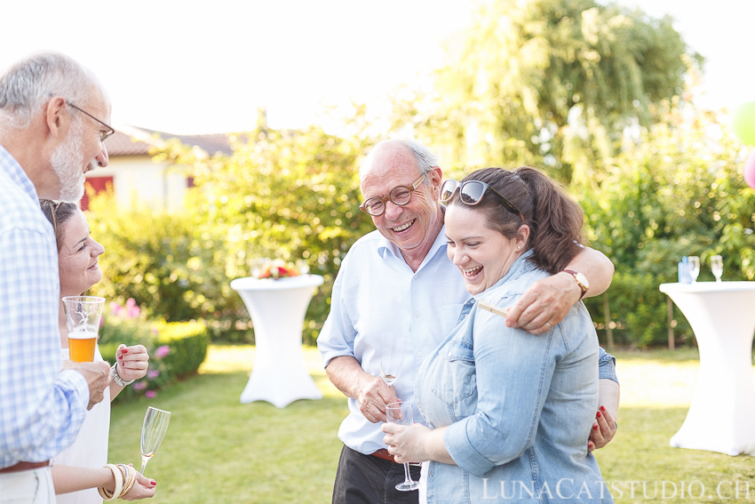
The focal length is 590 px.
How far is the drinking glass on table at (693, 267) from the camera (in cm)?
493.8
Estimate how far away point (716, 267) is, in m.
5.145
